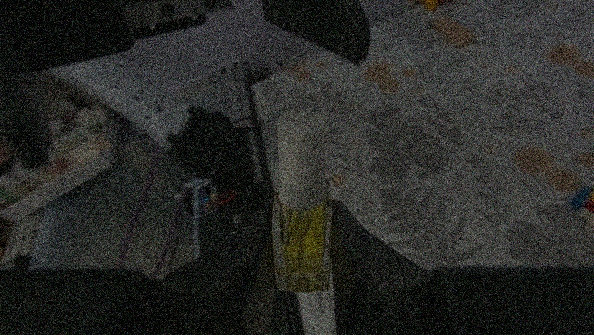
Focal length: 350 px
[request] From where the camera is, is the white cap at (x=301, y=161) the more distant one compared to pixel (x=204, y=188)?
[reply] No
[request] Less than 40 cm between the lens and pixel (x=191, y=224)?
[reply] No
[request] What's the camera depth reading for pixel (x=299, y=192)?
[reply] Around 11.3 cm
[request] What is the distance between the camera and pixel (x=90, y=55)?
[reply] Around 14.0 cm
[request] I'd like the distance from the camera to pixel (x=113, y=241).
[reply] Around 63.5 cm
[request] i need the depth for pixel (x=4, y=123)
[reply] Around 7.3 cm
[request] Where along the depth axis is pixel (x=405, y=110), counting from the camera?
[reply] Around 53.6 cm
